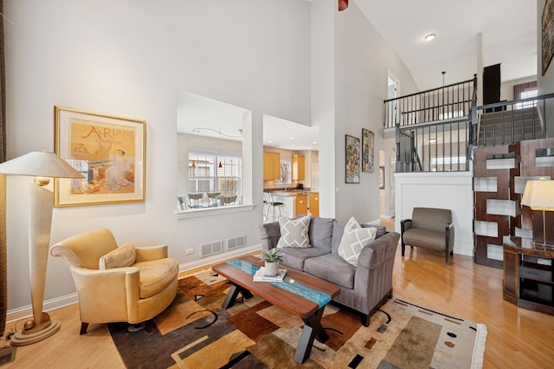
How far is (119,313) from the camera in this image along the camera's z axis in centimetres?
199

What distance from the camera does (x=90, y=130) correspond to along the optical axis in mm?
2615

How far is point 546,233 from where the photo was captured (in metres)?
2.83

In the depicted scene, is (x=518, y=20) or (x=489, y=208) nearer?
(x=489, y=208)

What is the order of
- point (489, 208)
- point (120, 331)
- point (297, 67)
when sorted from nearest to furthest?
point (120, 331)
point (489, 208)
point (297, 67)

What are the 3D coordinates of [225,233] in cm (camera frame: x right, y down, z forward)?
(-87, 83, 392)

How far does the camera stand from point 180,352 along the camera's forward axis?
1.77m

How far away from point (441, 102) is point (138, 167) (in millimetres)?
12910

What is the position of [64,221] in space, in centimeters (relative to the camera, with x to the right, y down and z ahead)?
(-228, 39, 248)

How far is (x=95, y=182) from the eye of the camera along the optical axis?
2.66 m

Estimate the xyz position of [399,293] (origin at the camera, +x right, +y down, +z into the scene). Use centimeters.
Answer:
(145, 130, 274)

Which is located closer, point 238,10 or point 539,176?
point 539,176

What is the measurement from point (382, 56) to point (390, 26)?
763 millimetres

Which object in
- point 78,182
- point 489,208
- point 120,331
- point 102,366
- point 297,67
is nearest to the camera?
point 102,366

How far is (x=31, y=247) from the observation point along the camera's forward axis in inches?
77.9

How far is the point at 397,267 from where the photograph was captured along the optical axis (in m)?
3.55

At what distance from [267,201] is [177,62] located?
519 centimetres

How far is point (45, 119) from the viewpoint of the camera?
2.37 meters

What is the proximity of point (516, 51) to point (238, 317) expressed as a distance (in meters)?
10.7

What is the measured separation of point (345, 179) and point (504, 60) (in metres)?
7.53

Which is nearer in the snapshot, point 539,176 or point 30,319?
point 30,319

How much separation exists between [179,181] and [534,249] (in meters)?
7.23

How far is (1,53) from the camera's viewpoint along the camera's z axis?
208 centimetres
